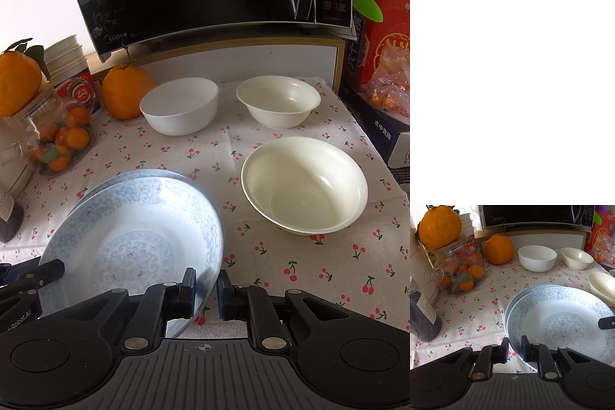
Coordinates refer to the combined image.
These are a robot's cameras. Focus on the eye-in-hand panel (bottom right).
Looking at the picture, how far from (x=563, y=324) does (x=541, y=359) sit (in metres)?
0.138

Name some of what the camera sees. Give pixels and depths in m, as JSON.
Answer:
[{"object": "top plate", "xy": [562, 324], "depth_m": 0.196}]

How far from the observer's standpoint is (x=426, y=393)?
35mm

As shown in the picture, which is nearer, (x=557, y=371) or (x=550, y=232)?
(x=557, y=371)

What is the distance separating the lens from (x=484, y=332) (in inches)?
8.35

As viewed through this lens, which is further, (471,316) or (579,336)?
(471,316)

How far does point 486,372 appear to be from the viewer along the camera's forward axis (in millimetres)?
62

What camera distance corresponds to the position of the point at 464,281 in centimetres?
26.6

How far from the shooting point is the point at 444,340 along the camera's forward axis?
8.04 inches

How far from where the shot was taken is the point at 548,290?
0.220m

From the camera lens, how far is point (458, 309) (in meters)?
0.253

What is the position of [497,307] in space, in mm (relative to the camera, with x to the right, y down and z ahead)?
(-30, 0, 247)

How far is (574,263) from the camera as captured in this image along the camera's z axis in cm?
31.0

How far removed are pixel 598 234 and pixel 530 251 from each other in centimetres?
53.3

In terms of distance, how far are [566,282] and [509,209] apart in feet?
0.903

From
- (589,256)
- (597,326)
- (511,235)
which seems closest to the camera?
(597,326)

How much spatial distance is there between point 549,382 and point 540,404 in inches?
0.61

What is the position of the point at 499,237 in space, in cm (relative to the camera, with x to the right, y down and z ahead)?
(-3.8, -20.4, 31.3)
